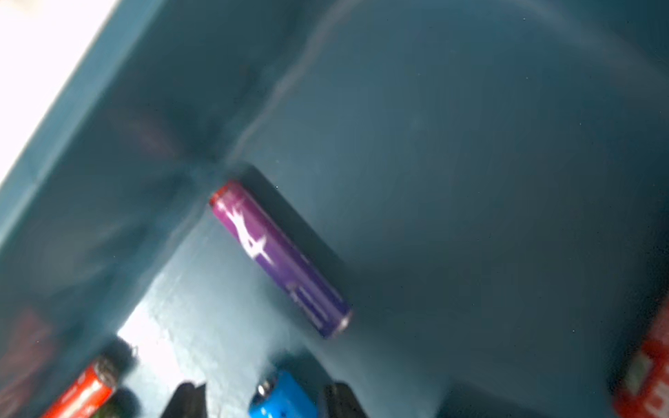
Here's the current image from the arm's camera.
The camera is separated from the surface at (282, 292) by 126 mm.
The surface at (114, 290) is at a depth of 120 mm.
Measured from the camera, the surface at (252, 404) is 127 mm away.
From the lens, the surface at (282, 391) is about 125 mm away.
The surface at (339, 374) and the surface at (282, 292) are 25 mm apart.
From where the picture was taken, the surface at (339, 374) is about 130 mm away.
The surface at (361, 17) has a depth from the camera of 115 mm.
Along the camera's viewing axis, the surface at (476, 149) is 121 mm out.
